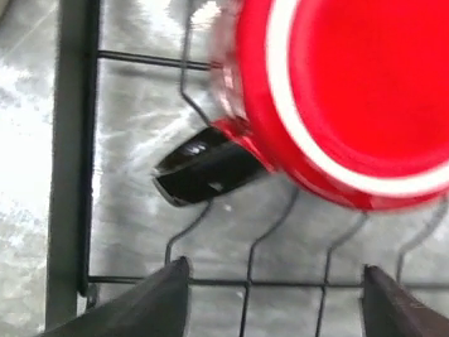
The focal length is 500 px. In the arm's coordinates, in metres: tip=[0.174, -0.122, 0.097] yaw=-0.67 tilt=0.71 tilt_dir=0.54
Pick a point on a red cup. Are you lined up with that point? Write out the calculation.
Red cup: at (373, 59)
Spot straight below the gripper: (228, 211)
Gap right in the picture ≈ 0.020 m
Gap up in the picture ≈ 0.062 m
Picture right, in the arm's axes = (cos(yaw), sin(yaw)) = (cos(-0.67), sin(-0.67)) = (0.784, -0.621)
Picture up, in the arm's axes = (-sin(yaw), cos(yaw)) = (0.621, 0.784)
Move = gap right × picture right + gap up × picture up = 0.020 × (0.784, -0.621) + 0.062 × (0.621, 0.784) = (0.054, 0.036) m
New position = tip + move = (0.174, -0.122) + (0.054, 0.036) = (0.228, -0.086) m
Distance to move = √(0.054² + 0.036²) = 0.065 m
Lined up (within 0.02 m)? 0.065 ≥ 0.02, so no
